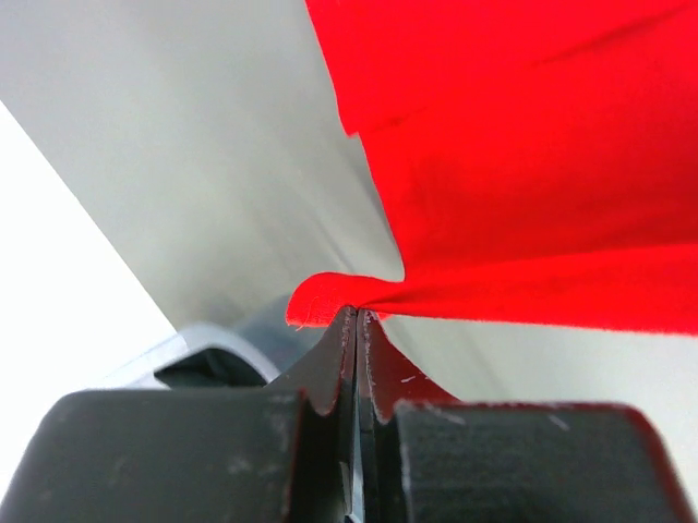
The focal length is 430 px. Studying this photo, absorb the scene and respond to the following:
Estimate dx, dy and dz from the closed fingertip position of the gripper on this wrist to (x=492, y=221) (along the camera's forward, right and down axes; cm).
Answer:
(4.8, 6.3, -3.8)

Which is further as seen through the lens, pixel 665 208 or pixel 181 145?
pixel 181 145

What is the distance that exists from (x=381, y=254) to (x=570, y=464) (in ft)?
0.687

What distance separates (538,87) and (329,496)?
0.525ft

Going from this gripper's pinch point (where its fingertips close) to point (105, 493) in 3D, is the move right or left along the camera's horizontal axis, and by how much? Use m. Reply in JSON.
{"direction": "left", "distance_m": 0.019}

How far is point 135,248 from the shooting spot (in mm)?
367

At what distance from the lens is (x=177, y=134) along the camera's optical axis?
27.2cm

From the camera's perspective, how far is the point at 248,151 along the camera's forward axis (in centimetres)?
25.0

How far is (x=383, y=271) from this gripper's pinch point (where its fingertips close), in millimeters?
97

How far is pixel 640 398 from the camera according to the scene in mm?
204

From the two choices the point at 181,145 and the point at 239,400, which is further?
the point at 181,145

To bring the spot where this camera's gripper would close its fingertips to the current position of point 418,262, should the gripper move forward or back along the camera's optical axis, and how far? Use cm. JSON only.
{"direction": "forward", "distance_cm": 7.8}

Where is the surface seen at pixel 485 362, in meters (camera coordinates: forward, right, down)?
(0.240, 0.074, 0.057)

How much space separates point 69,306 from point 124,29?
27.7 centimetres

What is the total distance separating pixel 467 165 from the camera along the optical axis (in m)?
0.189

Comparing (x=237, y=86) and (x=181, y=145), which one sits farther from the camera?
(x=181, y=145)

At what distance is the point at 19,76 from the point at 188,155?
0.580ft

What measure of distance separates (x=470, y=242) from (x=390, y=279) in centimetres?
5.5

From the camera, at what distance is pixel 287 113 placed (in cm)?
22.4

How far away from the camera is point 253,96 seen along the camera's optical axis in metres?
0.229

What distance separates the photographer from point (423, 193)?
207 mm

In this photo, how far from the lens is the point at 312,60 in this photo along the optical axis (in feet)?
0.666

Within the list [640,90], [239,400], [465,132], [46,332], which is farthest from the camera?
[46,332]

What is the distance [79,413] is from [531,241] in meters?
0.190

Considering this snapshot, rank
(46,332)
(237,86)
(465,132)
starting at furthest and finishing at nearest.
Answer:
(46,332) → (237,86) → (465,132)

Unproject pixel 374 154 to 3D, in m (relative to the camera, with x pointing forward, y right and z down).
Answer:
(0.210, 0.010, -0.053)

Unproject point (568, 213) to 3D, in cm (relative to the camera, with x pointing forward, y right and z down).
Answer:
(17.9, 9.0, -2.1)
